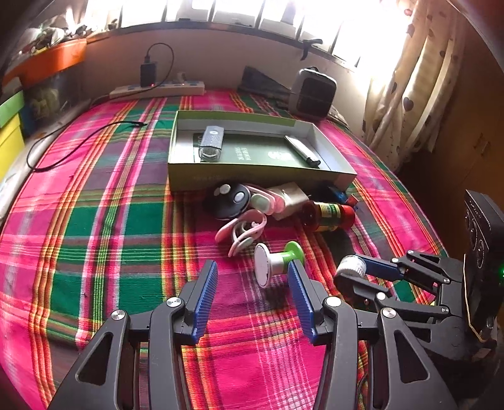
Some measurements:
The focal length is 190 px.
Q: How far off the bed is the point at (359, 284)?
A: About 29 millimetres
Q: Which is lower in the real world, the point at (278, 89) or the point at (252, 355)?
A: The point at (252, 355)
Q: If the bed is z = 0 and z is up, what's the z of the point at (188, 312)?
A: About 60 millimetres
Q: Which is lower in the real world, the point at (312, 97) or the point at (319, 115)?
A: The point at (319, 115)
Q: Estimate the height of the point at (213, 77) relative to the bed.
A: About 31 millimetres
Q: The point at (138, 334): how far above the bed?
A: About 59 millimetres
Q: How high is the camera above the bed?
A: About 144 millimetres
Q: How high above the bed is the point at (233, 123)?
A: About 18 millimetres
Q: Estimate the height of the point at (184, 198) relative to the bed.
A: About 0 millimetres
